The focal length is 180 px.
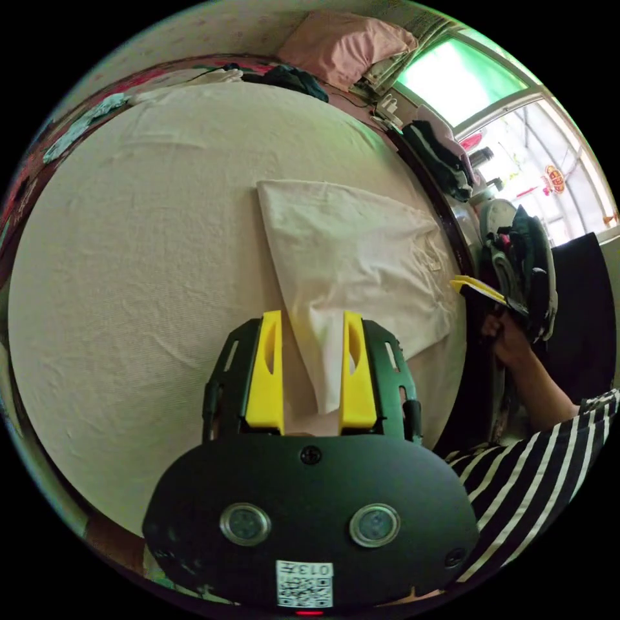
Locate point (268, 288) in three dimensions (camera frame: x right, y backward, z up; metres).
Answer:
(-0.040, -0.159, 0.023)

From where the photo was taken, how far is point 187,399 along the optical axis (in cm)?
11.4

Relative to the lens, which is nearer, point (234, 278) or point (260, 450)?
point (260, 450)

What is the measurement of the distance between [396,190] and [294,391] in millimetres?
394

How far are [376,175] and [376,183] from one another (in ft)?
0.09

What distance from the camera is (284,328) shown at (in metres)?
0.17

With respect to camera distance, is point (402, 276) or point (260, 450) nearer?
point (260, 450)

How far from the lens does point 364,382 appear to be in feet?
0.25

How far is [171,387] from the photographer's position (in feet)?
0.36

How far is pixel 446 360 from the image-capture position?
0.926 feet

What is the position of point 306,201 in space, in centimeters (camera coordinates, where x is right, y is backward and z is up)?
(-0.7, -17.6, 12.2)

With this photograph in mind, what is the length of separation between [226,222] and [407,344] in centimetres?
25.2

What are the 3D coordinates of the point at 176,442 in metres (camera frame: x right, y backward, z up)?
(-0.112, -0.101, -0.105)

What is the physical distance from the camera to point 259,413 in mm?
62

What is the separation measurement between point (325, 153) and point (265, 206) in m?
0.18

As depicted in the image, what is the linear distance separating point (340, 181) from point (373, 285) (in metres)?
0.17

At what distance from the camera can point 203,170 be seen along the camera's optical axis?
0.14 m

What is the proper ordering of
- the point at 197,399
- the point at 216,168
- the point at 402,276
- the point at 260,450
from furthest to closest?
1. the point at 402,276
2. the point at 216,168
3. the point at 197,399
4. the point at 260,450

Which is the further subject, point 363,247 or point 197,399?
point 363,247

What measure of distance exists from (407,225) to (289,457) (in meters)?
0.32

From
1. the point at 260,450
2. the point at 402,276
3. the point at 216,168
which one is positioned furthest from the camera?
the point at 402,276

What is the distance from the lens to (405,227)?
24.4 centimetres

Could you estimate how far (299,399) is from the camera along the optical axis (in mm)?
160
